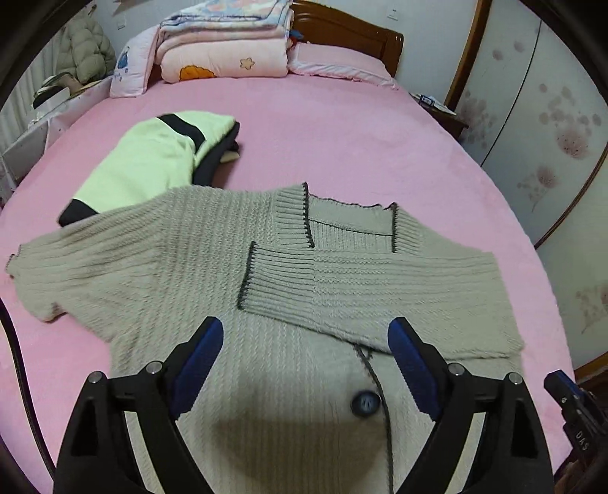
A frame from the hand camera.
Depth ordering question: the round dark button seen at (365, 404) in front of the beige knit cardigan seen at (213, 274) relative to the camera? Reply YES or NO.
YES
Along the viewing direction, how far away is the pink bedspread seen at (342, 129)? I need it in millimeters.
545 millimeters
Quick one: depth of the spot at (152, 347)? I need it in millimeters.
185 millimeters
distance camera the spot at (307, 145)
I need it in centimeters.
45.7 centimeters
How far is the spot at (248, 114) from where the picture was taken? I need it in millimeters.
537 millimeters
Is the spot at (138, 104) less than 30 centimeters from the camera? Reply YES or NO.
NO
